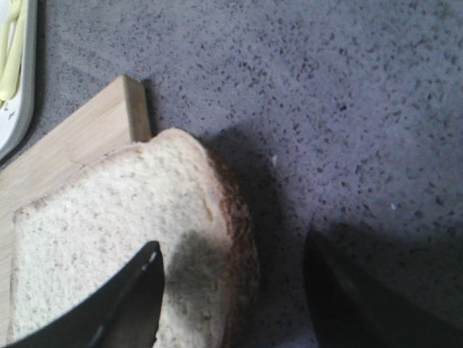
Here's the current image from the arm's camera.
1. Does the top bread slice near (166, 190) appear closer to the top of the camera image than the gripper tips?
yes
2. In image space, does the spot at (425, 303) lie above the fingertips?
no
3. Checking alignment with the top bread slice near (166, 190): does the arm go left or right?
left
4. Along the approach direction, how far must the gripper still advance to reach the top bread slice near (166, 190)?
31mm
